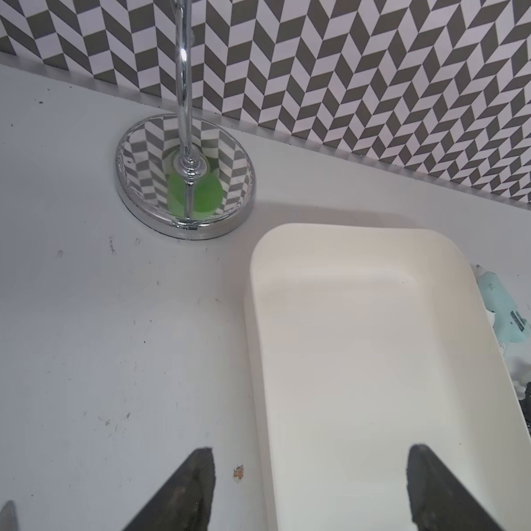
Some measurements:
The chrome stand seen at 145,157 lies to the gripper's left.
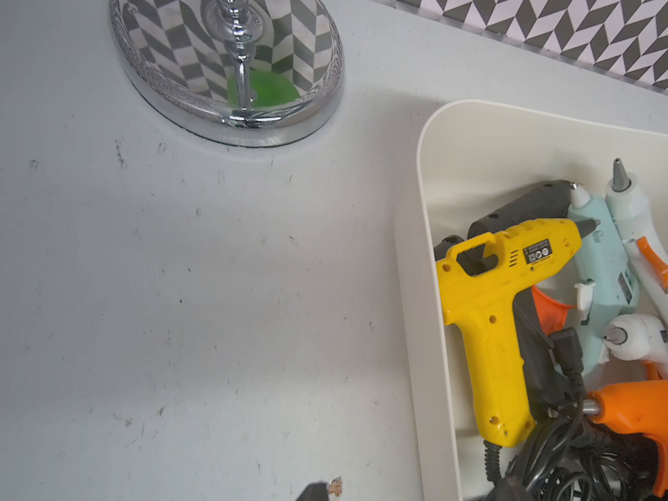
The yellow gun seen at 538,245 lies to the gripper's right.
